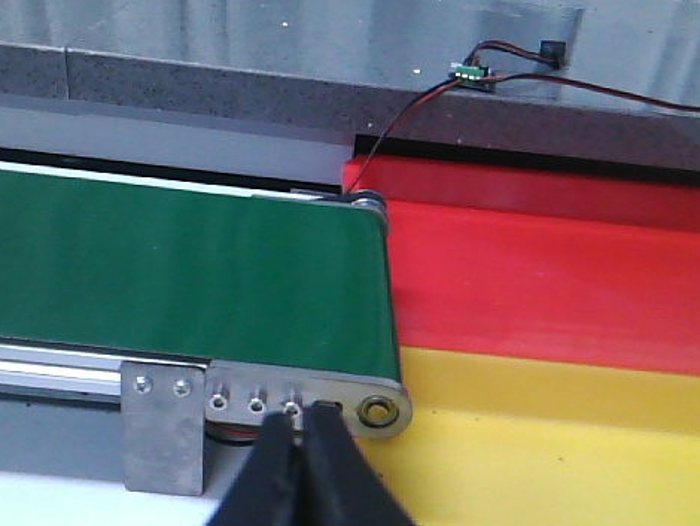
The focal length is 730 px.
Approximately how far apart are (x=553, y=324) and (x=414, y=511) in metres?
0.19

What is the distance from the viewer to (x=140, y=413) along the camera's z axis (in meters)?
0.29

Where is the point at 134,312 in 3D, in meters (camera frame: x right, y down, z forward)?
(-0.091, 0.021, 0.304)

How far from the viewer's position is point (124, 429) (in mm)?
295

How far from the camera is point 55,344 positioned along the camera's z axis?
0.28m

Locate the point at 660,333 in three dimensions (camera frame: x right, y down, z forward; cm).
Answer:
(19.1, 4.3, 47.2)

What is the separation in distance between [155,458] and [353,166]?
32.2 centimetres

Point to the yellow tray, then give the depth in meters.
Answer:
(597, 510), 0.336 meters

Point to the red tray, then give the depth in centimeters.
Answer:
(568, 285), 51.0 centimeters

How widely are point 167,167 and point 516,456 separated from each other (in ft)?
1.22

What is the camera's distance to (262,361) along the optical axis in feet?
0.94

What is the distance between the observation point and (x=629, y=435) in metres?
0.38

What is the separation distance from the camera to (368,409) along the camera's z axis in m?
0.29

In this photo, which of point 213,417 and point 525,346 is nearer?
point 213,417

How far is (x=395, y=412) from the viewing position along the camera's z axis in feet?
0.95

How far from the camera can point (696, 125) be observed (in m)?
0.56

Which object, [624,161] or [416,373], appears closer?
[416,373]

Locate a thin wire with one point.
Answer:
(428, 94)

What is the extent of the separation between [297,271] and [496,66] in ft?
1.09

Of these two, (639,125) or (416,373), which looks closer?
(416,373)
